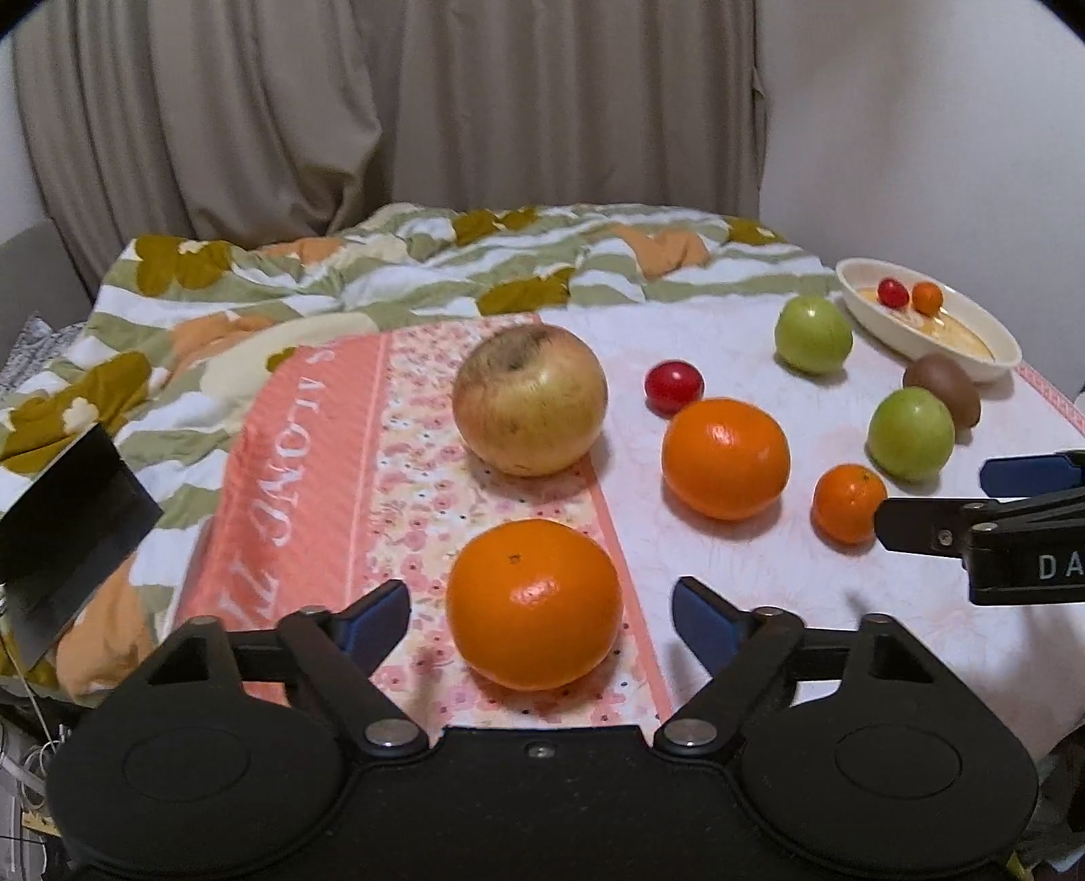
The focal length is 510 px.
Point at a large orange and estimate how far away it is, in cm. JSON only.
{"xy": [533, 600], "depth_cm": 14.7}
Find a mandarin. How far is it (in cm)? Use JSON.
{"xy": [849, 493], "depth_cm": 19.4}
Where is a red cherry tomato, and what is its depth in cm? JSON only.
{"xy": [672, 383], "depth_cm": 26.7}
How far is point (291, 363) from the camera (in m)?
0.323
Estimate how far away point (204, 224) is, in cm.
103.5
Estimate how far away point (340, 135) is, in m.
0.987
